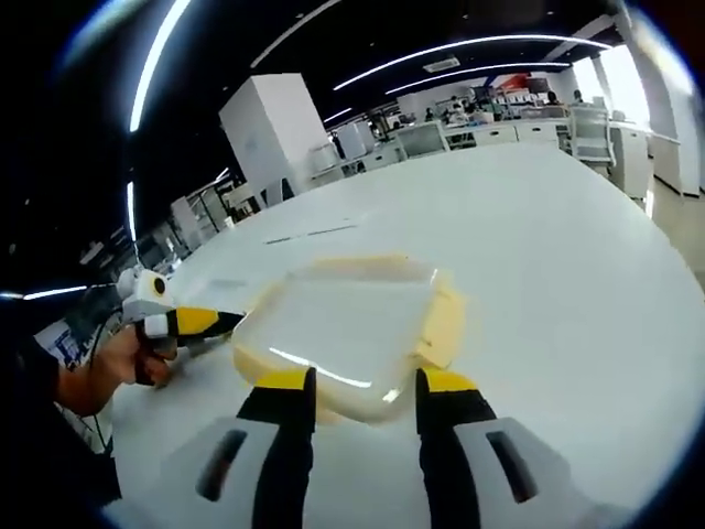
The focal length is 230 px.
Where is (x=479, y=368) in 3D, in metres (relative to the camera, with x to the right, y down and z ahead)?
(0.065, 0.056, 0.111)

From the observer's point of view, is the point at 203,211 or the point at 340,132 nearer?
the point at 340,132

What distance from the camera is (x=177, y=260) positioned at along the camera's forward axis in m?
1.39

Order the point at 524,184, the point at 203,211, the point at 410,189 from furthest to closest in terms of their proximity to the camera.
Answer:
the point at 203,211 → the point at 410,189 → the point at 524,184

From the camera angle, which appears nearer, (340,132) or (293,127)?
(340,132)

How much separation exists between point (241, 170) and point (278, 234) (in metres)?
3.52

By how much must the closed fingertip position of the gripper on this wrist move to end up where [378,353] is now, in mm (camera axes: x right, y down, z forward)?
(-2, 2, 24)

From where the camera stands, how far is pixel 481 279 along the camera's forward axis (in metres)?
0.17

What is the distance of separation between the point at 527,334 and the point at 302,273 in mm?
266

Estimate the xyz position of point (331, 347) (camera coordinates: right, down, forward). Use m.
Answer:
(-0.026, 0.061, 0.173)

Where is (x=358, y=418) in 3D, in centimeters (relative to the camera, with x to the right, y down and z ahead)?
(-0.4, 8.5, 11.4)

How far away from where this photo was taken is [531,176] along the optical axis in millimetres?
305

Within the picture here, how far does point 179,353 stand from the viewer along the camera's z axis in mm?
258

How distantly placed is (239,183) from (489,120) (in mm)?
3972

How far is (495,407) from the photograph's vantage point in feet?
0.29

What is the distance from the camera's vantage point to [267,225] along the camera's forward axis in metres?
0.80

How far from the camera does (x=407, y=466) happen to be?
81 mm

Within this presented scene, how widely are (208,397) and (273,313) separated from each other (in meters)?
0.12

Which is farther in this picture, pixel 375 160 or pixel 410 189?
pixel 375 160

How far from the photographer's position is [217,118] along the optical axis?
112.00 inches

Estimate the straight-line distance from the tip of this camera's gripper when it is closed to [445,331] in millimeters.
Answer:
46

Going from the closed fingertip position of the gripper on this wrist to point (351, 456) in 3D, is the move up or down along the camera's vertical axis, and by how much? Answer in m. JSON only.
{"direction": "down", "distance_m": 0.044}

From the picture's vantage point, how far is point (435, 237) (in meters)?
0.25

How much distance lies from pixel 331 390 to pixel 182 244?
7.18 metres

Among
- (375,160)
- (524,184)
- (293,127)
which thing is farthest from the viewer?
(293,127)

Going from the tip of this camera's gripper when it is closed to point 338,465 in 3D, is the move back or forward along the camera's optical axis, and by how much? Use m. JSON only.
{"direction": "back", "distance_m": 0.037}

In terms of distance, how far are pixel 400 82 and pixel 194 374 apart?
20.744 feet
